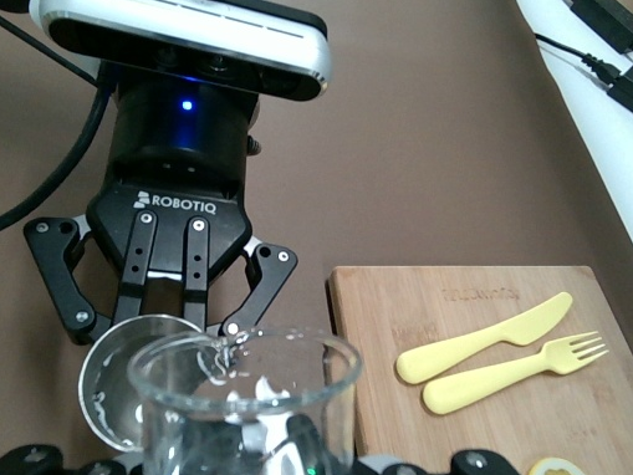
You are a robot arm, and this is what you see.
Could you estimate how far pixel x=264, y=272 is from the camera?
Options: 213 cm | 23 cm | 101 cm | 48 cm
23 cm
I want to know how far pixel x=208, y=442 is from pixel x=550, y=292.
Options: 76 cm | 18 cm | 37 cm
37 cm
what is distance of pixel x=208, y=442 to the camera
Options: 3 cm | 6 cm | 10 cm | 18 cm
10 cm
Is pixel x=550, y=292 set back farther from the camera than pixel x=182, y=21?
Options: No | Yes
Yes
